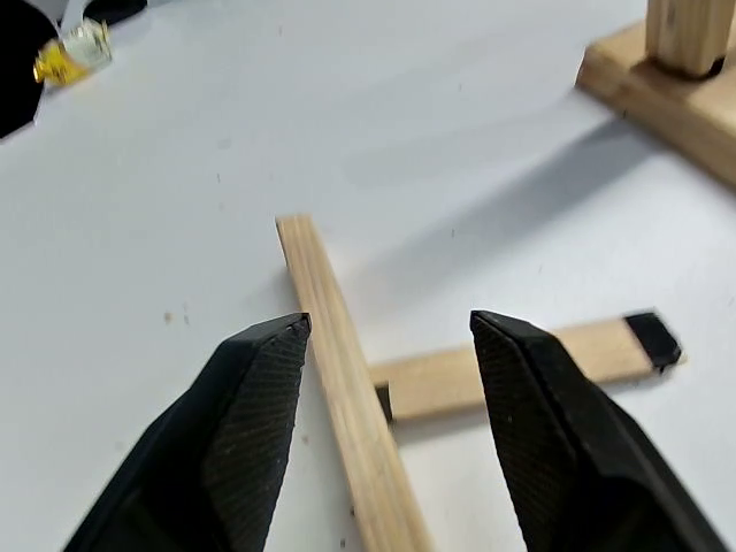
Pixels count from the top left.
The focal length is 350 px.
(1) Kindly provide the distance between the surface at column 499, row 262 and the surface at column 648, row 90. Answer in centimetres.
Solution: 12.6 centimetres
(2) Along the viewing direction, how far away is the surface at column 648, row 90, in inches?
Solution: 7.4 inches
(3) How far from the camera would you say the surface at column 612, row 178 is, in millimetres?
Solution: 186 millimetres
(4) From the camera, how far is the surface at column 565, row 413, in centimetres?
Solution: 5.7 centimetres
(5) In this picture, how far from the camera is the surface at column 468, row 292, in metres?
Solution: 0.176 metres
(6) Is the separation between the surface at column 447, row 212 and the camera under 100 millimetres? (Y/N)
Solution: N
